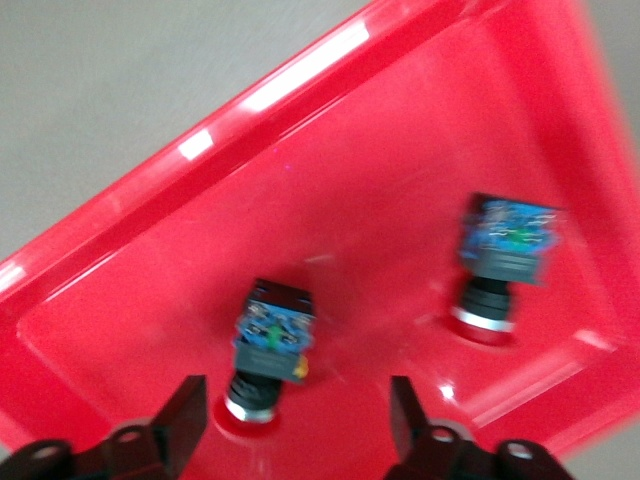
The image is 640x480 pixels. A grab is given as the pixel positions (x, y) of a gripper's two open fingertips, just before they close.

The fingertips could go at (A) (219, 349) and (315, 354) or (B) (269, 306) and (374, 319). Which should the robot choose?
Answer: A

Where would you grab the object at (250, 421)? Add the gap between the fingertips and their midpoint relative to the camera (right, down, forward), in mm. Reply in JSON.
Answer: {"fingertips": [[214, 337], [319, 363]], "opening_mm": 59, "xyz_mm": [-30, 58, 212]}

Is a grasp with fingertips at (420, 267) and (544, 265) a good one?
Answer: Yes

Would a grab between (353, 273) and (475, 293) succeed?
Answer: No

